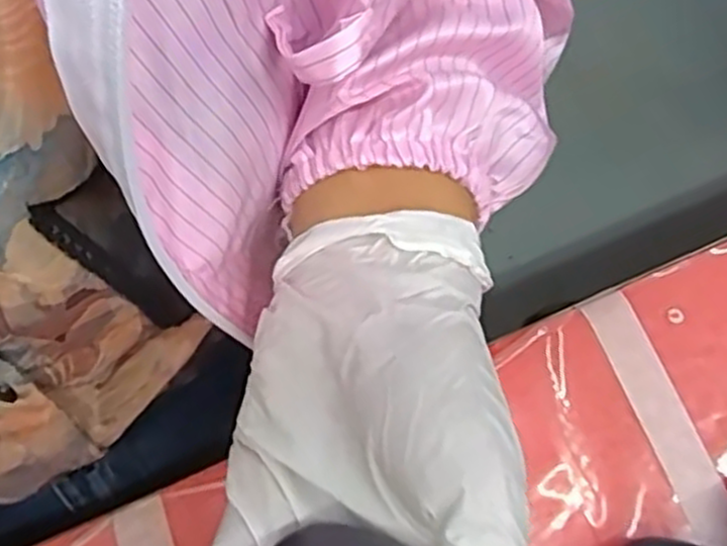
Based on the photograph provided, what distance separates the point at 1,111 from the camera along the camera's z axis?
15.7 centimetres

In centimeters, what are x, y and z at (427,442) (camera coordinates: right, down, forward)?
(1.4, 4.0, 18.5)

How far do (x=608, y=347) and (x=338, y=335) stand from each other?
0.16 m

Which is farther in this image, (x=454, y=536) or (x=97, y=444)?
(x=97, y=444)

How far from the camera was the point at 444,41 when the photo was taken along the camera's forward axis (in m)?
0.24

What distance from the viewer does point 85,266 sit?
7.68 inches

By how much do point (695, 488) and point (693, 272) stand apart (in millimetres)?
89

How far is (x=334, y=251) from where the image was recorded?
0.22 m

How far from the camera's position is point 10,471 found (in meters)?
0.27

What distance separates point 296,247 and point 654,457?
0.578ft

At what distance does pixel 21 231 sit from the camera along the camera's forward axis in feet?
0.57

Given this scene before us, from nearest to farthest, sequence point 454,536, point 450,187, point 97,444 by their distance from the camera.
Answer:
1. point 454,536
2. point 450,187
3. point 97,444

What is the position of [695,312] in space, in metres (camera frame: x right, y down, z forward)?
(0.136, 0.016, 0.334)

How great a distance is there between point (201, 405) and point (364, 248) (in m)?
0.20

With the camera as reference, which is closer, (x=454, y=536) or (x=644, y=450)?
(x=454, y=536)

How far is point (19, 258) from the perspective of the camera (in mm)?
180

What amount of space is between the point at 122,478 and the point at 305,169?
213mm

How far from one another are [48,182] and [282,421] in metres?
0.09

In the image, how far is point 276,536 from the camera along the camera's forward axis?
21.1 cm

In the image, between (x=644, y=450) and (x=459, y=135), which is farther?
(x=644, y=450)

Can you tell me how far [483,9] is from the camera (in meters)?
0.25

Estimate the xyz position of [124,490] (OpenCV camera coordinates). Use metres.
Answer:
(-0.119, 0.107, 0.376)

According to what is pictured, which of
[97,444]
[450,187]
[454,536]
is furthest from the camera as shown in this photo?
[97,444]
